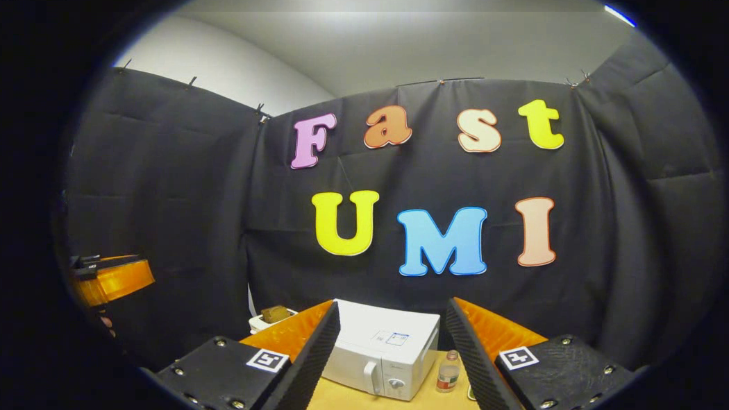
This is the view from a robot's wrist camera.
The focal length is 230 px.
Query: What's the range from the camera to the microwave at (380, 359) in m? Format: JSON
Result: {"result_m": 0.379}
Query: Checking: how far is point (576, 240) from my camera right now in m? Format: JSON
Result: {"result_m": 0.511}
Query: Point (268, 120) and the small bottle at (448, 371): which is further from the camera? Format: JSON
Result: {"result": "point (268, 120)"}
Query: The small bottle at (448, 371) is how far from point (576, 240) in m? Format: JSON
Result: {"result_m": 0.662}
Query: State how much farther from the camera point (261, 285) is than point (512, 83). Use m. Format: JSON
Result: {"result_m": 0.325}
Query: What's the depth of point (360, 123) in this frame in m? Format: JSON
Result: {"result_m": 0.987}
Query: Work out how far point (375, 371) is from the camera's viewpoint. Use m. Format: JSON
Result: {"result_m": 0.378}
